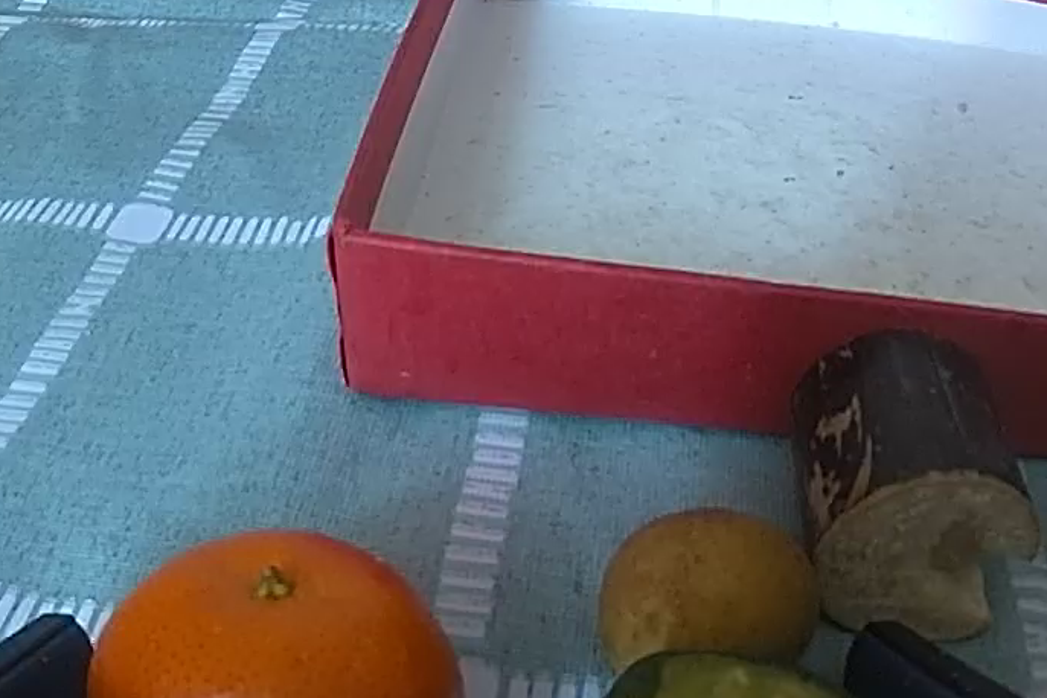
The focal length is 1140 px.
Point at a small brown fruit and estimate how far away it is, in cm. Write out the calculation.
Position in the image: (701, 579)
Edge pixels: (600, 594), (813, 581)
Span in the image = sqrt((813 - 600)^2 + (594 - 581)^2) = 213 px
Actual span ≈ 2.8 cm
Distance from the camera = focal length * actual span / span in the image = 1140 * 2.8 / 213 = 15.0 cm
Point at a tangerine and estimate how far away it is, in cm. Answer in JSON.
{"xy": [270, 689], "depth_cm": 11.4}
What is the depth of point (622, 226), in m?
0.236
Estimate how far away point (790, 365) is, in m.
0.176
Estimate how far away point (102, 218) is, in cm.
24.5
